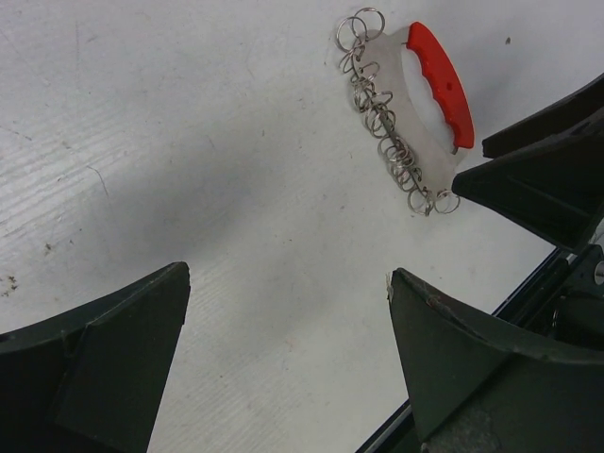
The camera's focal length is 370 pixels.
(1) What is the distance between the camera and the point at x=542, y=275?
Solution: 16.3 inches, roughly.
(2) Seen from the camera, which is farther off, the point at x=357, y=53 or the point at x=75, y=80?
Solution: My answer is the point at x=357, y=53.
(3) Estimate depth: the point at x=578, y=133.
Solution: Approximately 7.6 inches.
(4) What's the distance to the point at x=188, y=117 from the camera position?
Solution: That's 9.0 inches.
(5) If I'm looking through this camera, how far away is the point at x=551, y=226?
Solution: It's roughly 8.6 inches from the lens.
